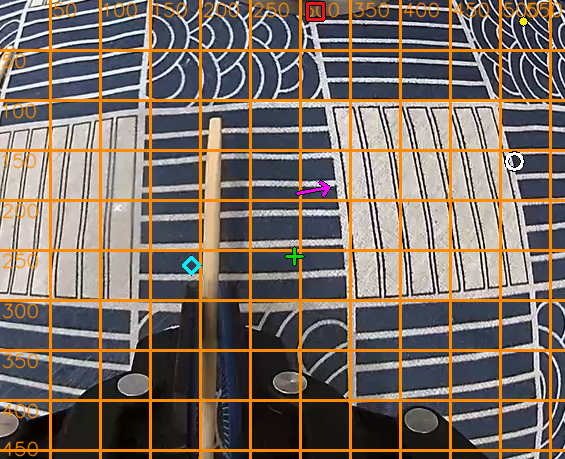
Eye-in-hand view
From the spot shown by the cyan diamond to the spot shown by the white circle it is 13 centimetres.
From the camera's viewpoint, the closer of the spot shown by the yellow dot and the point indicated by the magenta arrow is the point indicated by the magenta arrow.
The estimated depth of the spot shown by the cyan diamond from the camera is 14 centimetres.
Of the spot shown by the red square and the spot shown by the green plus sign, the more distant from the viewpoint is the spot shown by the red square.
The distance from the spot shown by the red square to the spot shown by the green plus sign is 11 centimetres.
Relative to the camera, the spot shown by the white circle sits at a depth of 16 centimetres.
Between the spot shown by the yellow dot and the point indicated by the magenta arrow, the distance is 14 centimetres.
